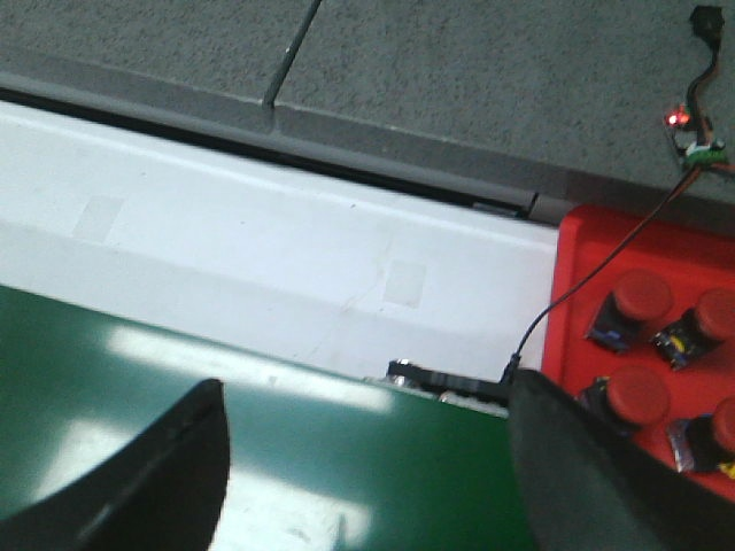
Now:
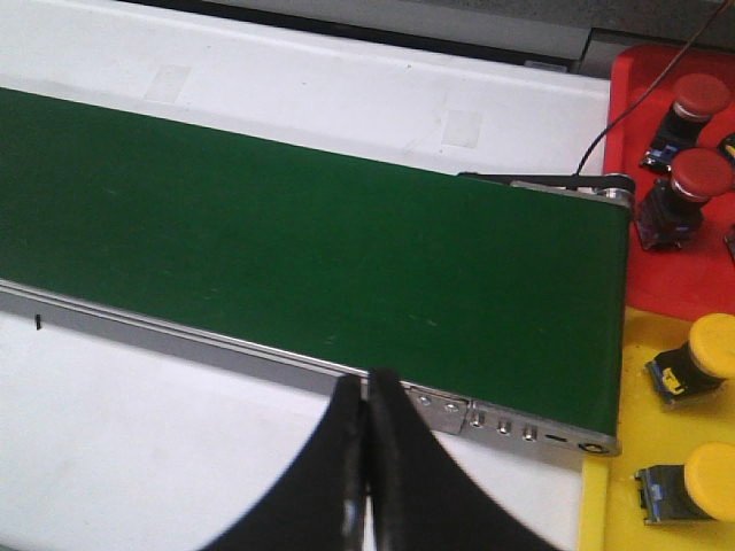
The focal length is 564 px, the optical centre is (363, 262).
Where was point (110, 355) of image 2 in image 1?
out of view
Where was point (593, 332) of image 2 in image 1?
out of view
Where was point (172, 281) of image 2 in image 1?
hidden
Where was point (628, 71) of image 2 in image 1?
[576, 235]
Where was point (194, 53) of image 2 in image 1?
[128, 181]
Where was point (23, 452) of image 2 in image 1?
out of view
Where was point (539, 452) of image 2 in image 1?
out of view
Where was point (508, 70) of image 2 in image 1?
[455, 214]
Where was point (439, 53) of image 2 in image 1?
[385, 190]
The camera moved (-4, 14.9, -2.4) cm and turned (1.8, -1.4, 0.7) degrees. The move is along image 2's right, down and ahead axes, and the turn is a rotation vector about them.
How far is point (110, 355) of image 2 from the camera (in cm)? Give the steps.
Match in image 1: out of view, so can't triangulate
Depth by eye: about 40.5 cm
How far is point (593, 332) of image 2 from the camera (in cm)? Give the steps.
Match in image 1: out of view, so can't triangulate
Depth by eye: about 32.5 cm
